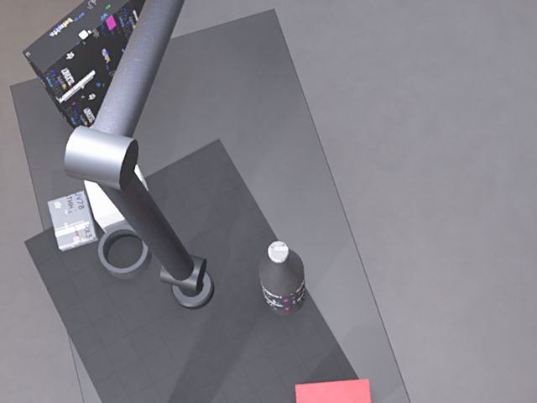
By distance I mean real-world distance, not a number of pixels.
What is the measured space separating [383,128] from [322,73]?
0.251 metres

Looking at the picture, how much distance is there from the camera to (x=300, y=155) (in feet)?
6.149

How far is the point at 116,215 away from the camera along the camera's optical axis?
177.1 cm

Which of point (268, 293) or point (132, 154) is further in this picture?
point (268, 293)

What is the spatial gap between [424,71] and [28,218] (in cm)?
122.4

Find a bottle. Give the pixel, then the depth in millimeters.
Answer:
(283, 280), 1573 millimeters

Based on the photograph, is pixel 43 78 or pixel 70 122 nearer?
pixel 43 78

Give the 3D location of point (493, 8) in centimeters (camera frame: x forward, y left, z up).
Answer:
(288.9, -67.5, 57.7)

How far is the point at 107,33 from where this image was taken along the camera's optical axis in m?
1.704

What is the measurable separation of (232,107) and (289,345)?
490mm

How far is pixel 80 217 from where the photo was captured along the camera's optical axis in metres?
1.827

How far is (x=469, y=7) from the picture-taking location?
2.894 metres

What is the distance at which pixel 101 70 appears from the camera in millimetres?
1783

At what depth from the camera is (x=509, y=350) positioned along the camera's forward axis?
100.74 inches

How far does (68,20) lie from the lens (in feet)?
5.482

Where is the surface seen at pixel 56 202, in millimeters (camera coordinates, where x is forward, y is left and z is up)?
(1839, 404, -2)

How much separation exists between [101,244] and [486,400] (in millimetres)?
1228

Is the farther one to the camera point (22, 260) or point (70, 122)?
point (22, 260)
